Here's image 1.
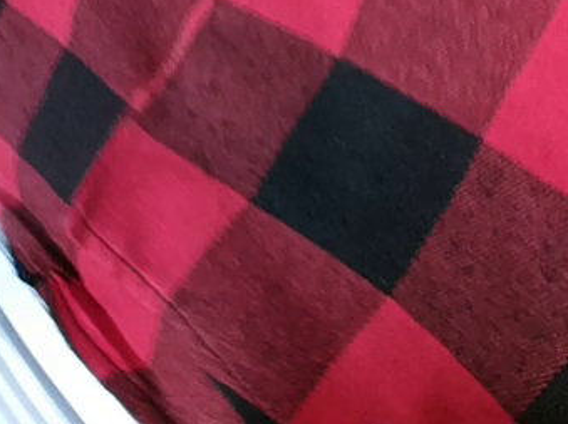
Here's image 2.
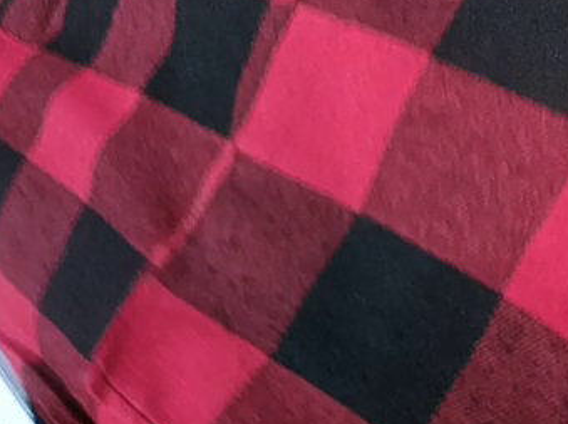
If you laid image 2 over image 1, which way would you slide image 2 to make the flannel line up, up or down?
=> up
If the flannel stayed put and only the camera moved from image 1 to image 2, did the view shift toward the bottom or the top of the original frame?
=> the top
